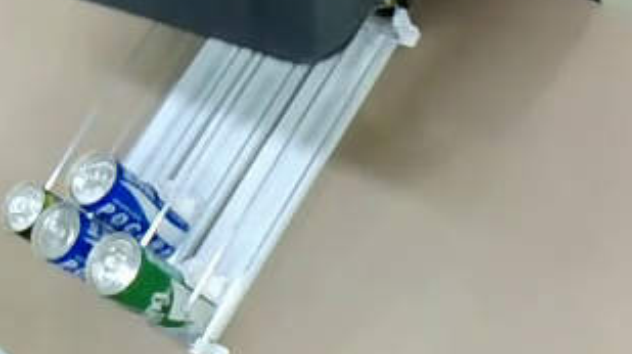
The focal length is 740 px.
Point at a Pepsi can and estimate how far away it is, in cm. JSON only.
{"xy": [103, 187], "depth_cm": 60.5}
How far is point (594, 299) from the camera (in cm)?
56.2
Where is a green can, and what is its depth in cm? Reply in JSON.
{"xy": [125, 273], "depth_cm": 55.9}
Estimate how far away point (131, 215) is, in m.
0.639
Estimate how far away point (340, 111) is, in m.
0.711
